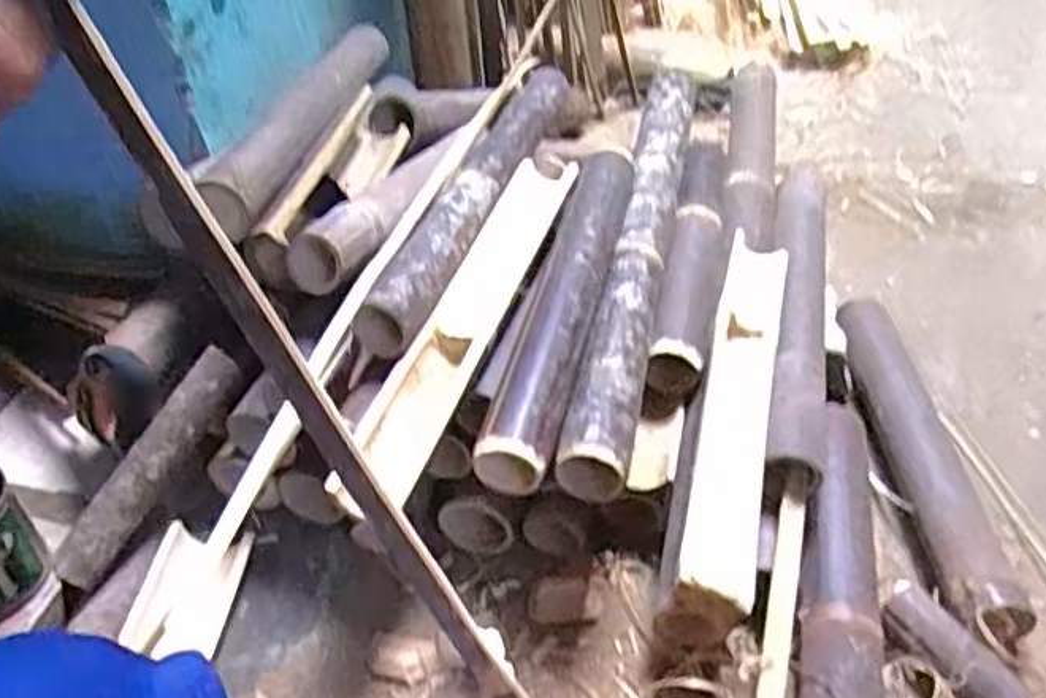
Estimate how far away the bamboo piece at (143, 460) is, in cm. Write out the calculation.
Edge pixels: (229, 359), (65, 581)
Actual size ≈ 26.2 cm
Apparent size = √((229 − 65)² + (581 − 359)²) = 276 px
Focal length ≈ 890 px
Depth = focal length × actual size ÷ apparent size = 890 × 26.2 ÷ 276 = 84.5 cm
